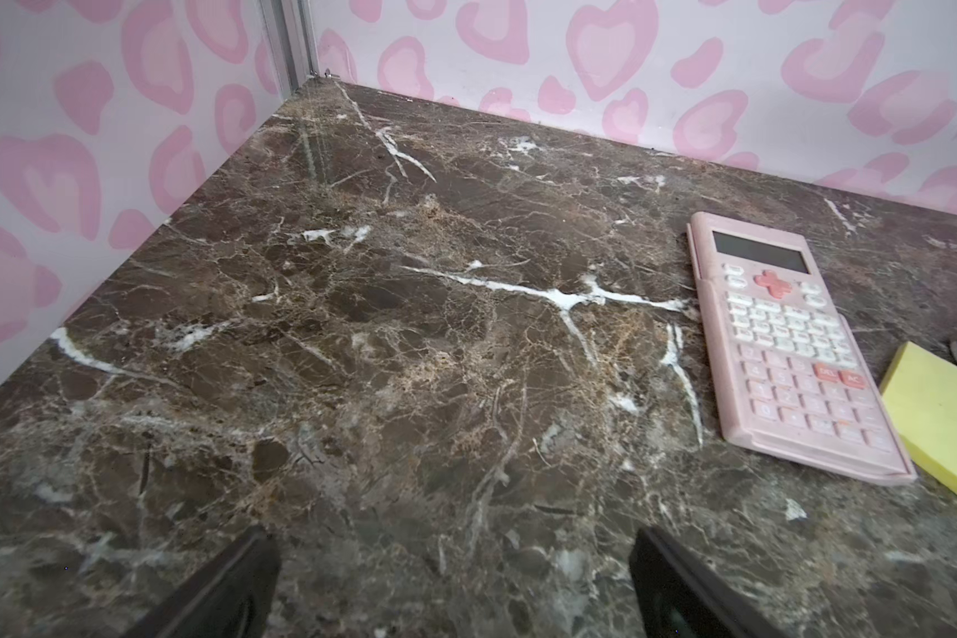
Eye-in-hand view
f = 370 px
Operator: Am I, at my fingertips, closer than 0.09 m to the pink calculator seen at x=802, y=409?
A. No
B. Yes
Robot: A
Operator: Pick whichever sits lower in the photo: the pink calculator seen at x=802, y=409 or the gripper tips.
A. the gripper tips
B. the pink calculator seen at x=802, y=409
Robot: A
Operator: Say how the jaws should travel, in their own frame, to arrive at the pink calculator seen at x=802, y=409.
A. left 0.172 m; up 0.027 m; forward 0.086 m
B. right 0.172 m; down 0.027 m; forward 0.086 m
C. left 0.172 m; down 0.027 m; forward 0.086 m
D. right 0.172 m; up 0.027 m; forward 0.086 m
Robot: B
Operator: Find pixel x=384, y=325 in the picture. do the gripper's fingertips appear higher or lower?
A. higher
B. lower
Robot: B
